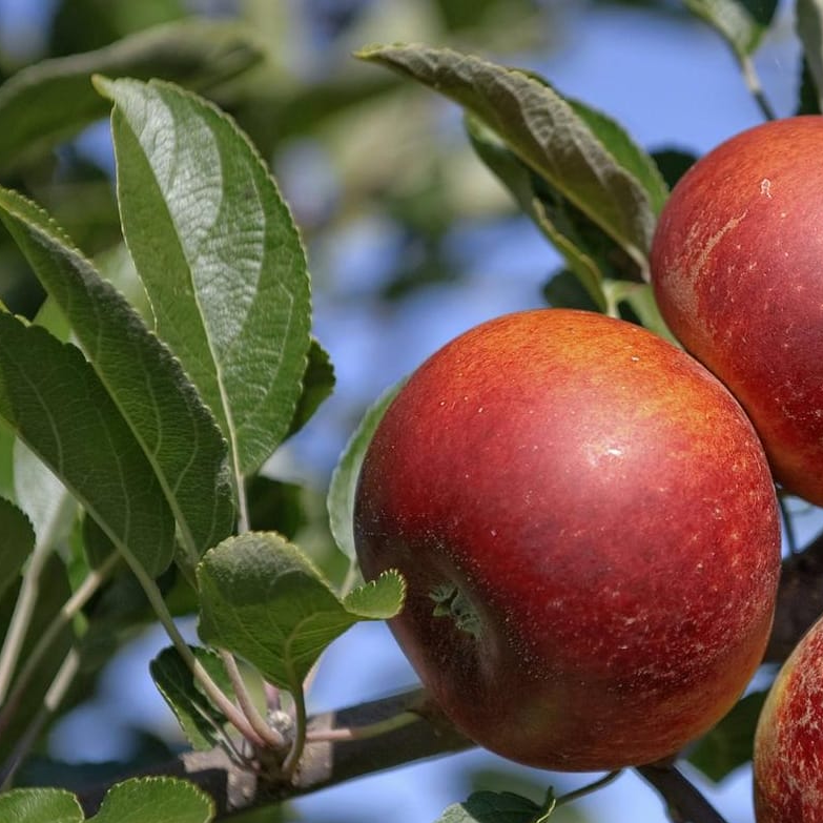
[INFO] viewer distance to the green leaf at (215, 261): 15.0 inches.
